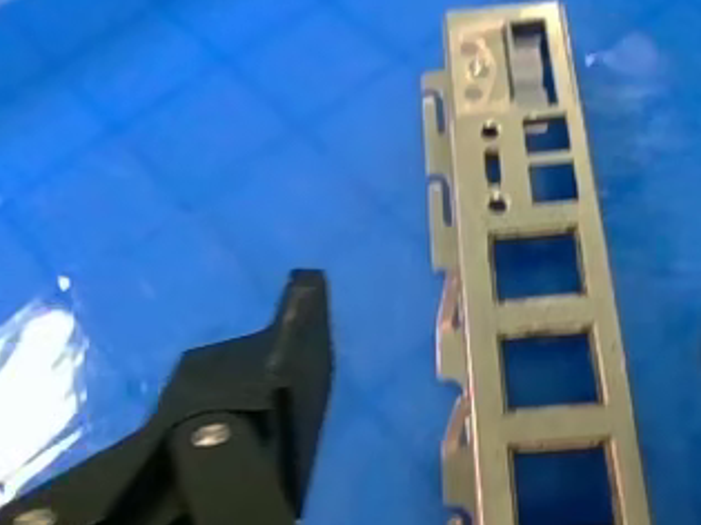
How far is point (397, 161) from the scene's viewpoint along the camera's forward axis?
0.228 metres

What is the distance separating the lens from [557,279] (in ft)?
0.611

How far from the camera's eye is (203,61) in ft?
0.849

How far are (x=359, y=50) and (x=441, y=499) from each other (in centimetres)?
12.2

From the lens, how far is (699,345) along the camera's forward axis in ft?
0.612

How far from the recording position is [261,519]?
0.104 meters

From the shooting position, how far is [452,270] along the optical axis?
7.48 inches

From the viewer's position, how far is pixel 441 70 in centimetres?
22.9

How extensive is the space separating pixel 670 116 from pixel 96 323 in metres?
0.138

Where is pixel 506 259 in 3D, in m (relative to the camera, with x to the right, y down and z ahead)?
(0.031, -0.001, 0.189)

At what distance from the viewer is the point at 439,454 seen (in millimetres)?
184

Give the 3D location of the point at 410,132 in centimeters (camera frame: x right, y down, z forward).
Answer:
(1.5, -3.1, 23.2)

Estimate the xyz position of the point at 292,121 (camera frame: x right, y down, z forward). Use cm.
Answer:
(-1.3, -3.4, 24.1)

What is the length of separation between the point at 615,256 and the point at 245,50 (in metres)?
0.114

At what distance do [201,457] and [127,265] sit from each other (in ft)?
0.381

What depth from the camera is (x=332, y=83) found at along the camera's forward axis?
0.246 metres

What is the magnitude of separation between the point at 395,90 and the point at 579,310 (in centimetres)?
9.3

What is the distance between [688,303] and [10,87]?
182 mm
